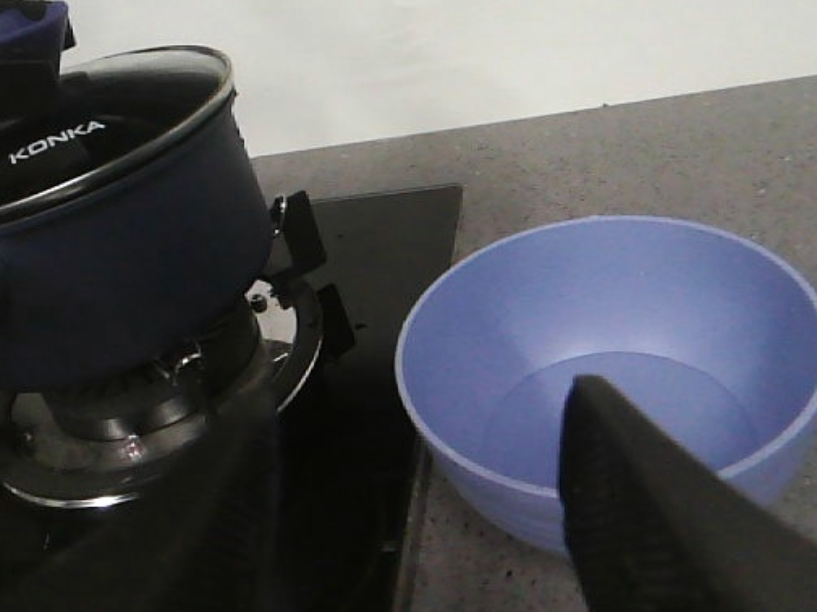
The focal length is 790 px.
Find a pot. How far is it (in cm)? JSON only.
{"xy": [80, 237], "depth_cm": 30.2}
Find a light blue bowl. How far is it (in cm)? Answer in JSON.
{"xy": [704, 329], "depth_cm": 33.9}
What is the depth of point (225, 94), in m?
0.355
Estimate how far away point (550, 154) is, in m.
0.560
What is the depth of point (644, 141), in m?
0.547
